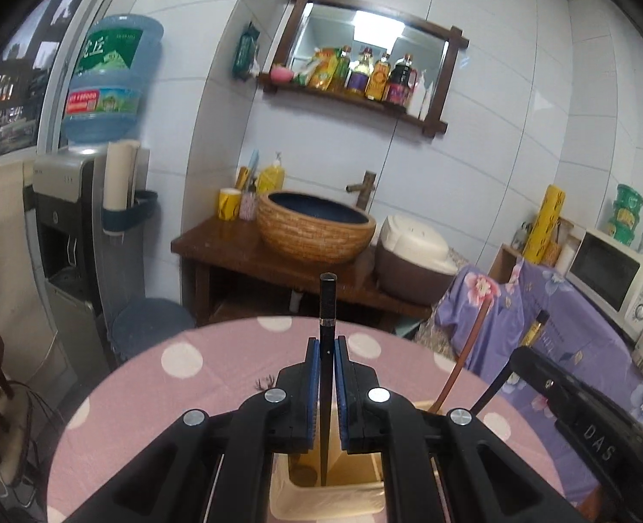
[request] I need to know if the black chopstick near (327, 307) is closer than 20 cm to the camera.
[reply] yes
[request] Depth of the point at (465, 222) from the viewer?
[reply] 105.5 cm
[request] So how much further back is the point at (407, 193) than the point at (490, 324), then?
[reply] 37.5 cm
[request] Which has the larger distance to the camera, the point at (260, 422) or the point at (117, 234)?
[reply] the point at (117, 234)
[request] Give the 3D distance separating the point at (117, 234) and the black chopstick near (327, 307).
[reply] 67.5 cm
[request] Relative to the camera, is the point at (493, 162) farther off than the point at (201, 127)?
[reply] yes
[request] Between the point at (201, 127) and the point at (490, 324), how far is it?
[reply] 103.7 cm
